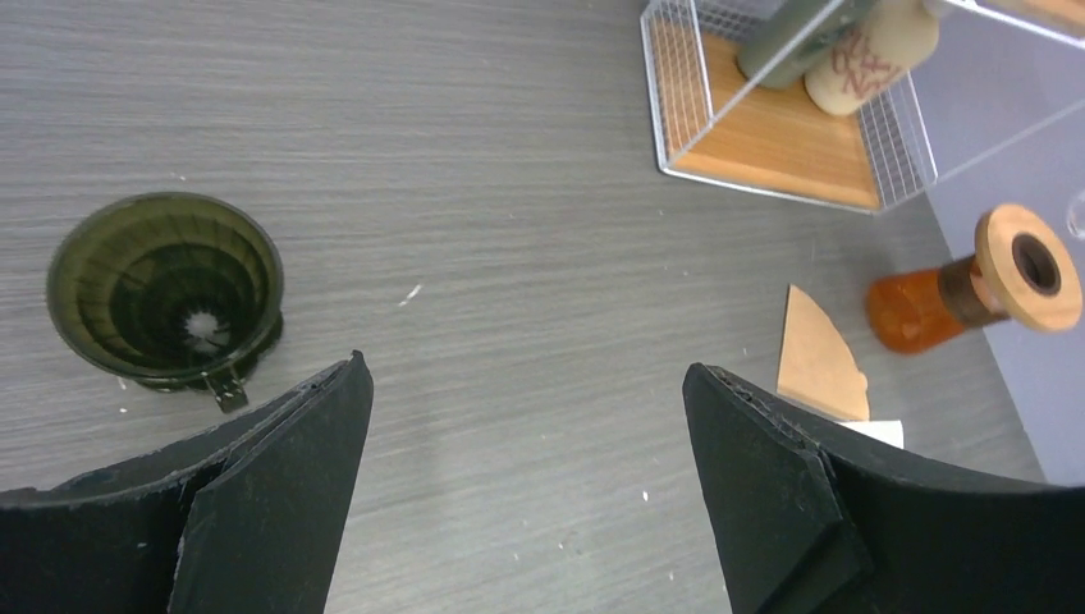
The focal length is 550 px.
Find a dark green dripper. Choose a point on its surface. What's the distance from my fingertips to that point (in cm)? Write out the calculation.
Where the fingertips would meet: pixel (530, 376), depth ≈ 14.9 cm
Dark green dripper: pixel (166, 288), depth ≈ 33.6 cm
Forward = object depth - fingertip depth = 33.6 - 14.9 = 18.7 cm
Right of the fingertips ≈ -22.7 cm
Down from the fingertips ≈ -3.0 cm
Straight-line distance = √(forward² + right² + down²) = √(18.7² + (-22.7)² + (-3.0)²) = 29.6 cm
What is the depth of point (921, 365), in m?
0.603
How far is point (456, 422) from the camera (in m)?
0.401
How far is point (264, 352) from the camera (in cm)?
35.1
